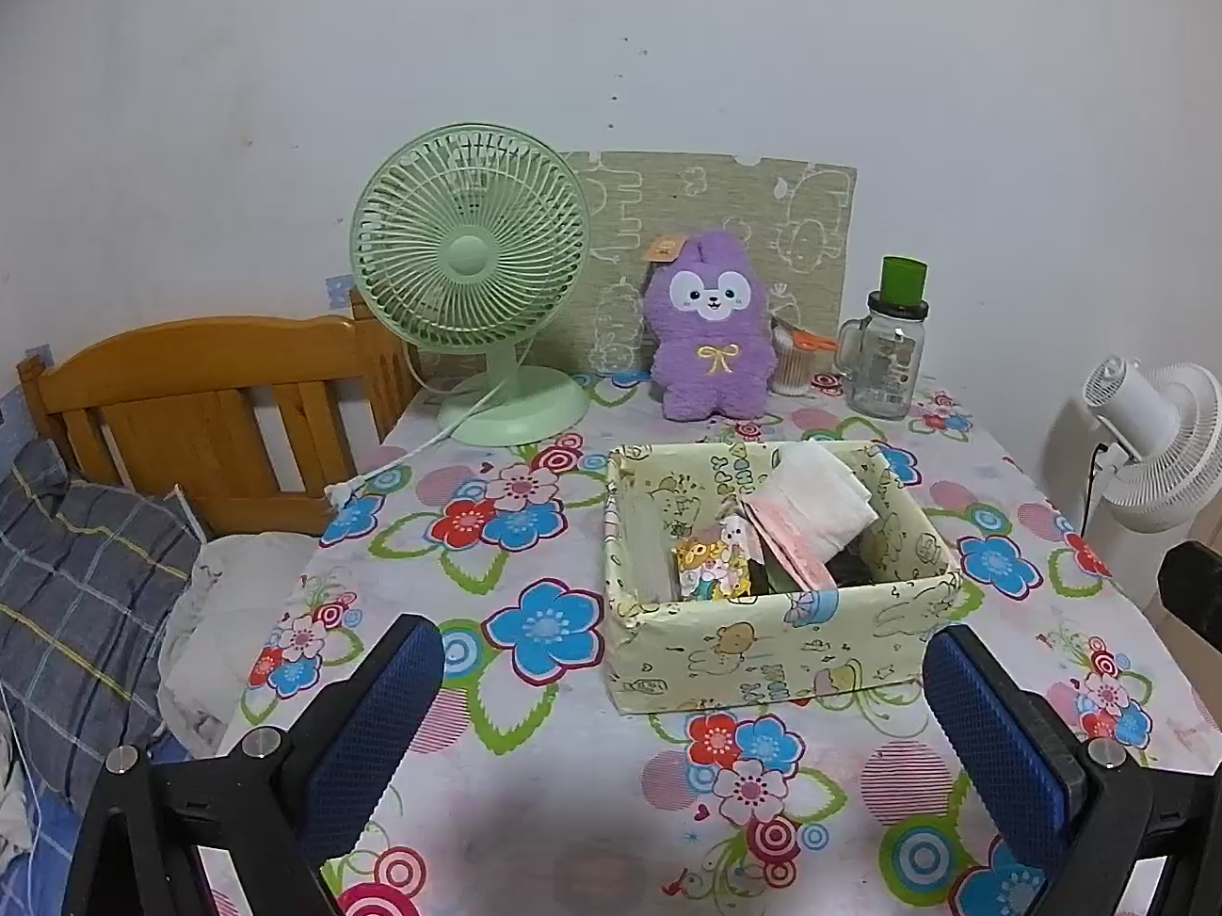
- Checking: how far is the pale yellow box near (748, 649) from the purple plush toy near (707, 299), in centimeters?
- 43.0 cm.
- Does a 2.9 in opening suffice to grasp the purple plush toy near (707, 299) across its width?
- No.
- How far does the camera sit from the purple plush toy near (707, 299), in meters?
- 0.622 m.
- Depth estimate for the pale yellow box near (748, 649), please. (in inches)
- 11.3 in.
